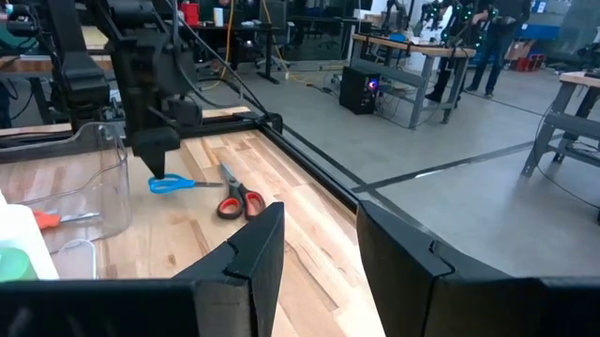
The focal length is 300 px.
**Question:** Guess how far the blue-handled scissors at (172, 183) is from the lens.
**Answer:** 1.6ft

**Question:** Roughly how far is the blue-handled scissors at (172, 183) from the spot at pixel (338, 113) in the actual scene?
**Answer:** 10.8ft

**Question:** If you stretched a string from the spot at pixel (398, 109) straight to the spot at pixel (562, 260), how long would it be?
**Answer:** 7.5ft

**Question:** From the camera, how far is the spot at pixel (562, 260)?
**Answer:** 5.6ft

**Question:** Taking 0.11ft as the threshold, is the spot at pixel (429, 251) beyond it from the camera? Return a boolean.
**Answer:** True

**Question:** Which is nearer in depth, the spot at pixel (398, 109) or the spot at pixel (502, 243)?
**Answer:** The spot at pixel (502, 243)

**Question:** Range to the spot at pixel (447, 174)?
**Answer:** 8.2ft

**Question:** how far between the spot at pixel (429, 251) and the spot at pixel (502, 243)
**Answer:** 7.0ft

